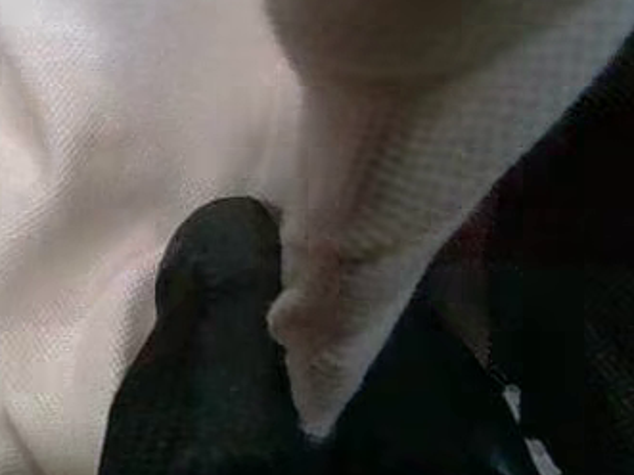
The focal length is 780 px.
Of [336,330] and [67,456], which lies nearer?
[336,330]

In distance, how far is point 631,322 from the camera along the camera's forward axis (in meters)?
0.074

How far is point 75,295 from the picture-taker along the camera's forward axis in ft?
0.328

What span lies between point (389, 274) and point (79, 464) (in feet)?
0.169

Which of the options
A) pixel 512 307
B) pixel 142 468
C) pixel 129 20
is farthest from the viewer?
pixel 129 20

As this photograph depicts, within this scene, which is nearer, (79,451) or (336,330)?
(336,330)

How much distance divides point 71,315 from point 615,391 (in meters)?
0.064

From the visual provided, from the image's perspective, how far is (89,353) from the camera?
0.096m

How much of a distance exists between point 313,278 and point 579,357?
29mm

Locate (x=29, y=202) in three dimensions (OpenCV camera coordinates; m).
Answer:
(-0.038, -0.004, 0.098)

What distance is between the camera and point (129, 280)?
97 millimetres

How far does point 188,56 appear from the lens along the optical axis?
0.328 ft

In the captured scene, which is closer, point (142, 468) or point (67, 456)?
point (142, 468)

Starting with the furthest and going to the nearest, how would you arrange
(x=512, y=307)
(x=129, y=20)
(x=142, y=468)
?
1. (x=129, y=20)
2. (x=512, y=307)
3. (x=142, y=468)

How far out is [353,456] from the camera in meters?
0.062

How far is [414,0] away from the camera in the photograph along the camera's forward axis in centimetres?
6.6

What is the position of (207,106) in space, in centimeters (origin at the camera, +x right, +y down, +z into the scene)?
(-1.4, -1.7, 9.8)

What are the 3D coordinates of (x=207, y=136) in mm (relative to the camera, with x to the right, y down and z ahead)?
(-14, -13, 97)

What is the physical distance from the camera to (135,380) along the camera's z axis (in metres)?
0.065

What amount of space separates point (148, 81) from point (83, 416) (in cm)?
4.4

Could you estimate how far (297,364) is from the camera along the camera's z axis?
64 mm
